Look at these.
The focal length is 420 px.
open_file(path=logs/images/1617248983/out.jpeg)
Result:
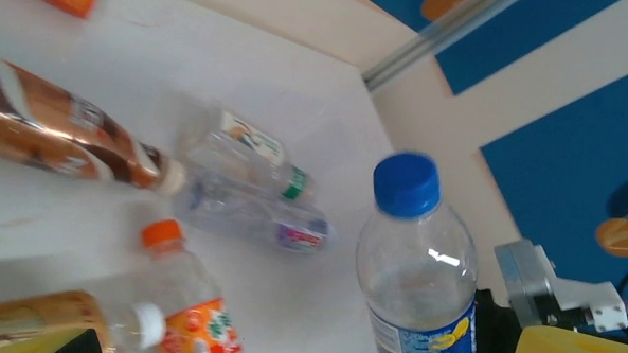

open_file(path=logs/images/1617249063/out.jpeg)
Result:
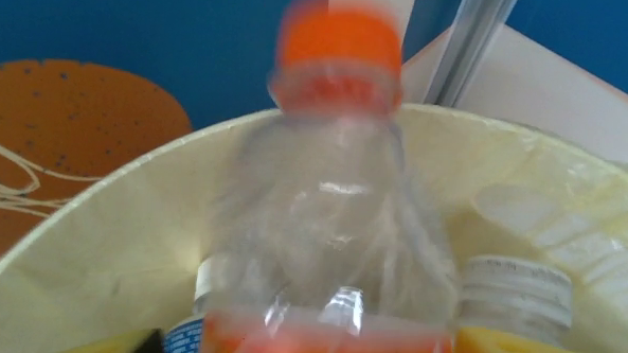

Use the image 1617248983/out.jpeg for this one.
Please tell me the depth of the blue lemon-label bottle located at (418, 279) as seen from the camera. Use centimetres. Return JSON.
{"estimate_cm": 22.1}
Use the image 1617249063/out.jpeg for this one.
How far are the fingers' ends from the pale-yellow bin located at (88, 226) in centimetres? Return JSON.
{"estimate_cm": 8.4}
